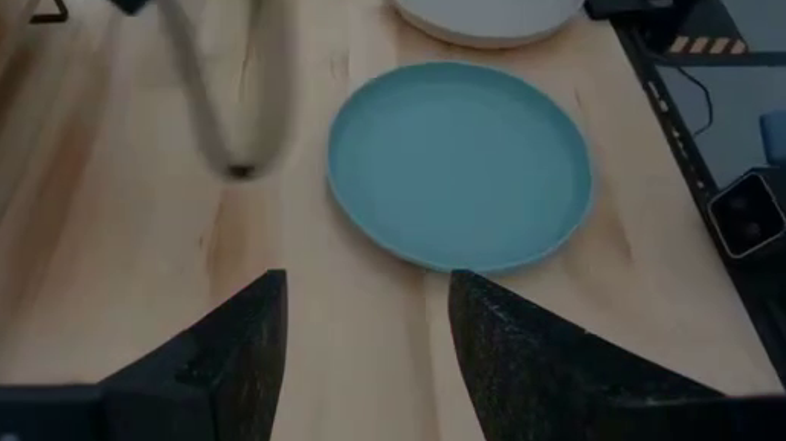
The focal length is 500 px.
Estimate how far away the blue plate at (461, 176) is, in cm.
36.4
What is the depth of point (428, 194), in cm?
36.0
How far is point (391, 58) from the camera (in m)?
0.445
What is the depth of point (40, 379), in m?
0.292
